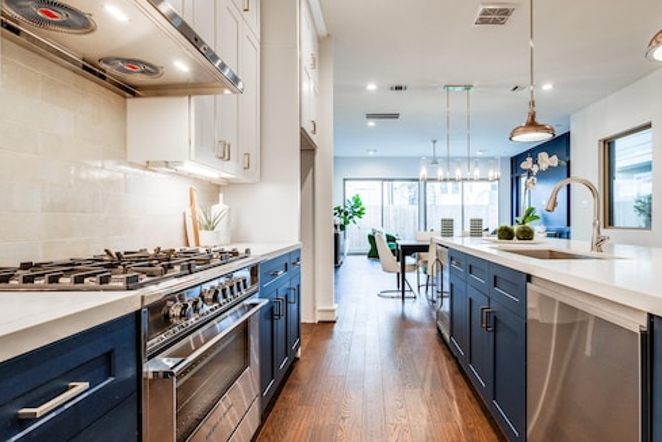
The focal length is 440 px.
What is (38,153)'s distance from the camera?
1.55 m

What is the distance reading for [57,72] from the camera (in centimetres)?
168

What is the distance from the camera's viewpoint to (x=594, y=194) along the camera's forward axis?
2034 millimetres

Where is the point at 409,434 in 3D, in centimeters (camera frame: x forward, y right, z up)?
(194, 36, -99)

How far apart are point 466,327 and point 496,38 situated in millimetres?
3086

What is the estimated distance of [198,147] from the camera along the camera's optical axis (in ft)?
7.08

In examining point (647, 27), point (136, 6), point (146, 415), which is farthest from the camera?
point (647, 27)

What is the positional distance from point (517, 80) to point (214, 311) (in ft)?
17.4

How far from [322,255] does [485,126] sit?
5292 millimetres

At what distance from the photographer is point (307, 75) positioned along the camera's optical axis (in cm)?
367

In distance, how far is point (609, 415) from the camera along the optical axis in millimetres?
941

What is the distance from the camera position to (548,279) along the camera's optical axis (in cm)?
130

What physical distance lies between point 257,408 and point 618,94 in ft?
20.6

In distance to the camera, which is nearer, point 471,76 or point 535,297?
point 535,297

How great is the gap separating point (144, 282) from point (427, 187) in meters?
11.2

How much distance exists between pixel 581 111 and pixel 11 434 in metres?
7.84

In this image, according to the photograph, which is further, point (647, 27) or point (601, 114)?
point (601, 114)

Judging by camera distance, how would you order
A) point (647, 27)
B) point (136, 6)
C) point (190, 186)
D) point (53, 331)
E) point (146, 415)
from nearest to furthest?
point (53, 331) → point (146, 415) → point (136, 6) → point (190, 186) → point (647, 27)

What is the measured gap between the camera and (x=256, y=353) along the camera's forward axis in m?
1.89

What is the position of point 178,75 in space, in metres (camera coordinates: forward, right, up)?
(1.89, -0.63, 0.60)

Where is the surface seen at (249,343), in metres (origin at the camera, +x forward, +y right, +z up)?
(1.78, -0.33, -0.50)

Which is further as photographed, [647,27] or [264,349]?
[647,27]

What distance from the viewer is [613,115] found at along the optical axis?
231 inches
